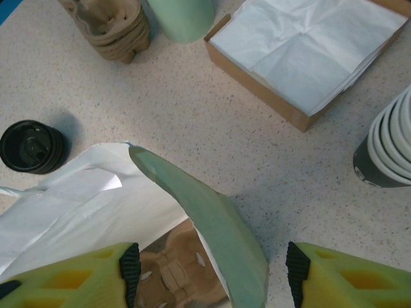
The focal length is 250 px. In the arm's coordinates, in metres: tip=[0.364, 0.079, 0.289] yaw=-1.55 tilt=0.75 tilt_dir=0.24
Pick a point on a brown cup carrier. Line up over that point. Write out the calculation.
Brown cup carrier: at (170, 273)
Where the gripper would land: (246, 231)
Offset right in the picture ~ -0.101 m
Offset up in the picture ~ -0.052 m
Picture right, in the arm's axes = (cos(yaw), sin(yaw)) = (cos(-1.55), sin(-1.55)) = (0.021, -1.000)
Picture up, in the arm's axes = (-sin(yaw), cos(yaw)) = (1.000, 0.021)
Move = offset right * picture right + offset up * picture up = -0.101 * (0.021, -1.000) + (-0.052) * (1.000, 0.021) = (-0.054, 0.100) m
Target = tip + move = (0.364, 0.079) + (-0.054, 0.100) = (0.310, 0.179) m
Distance to move = sqrt((-0.054)**2 + 0.100**2) = 0.114 m
Lined up before the move (within 0.02 m)? 0.114 >= 0.02, so no
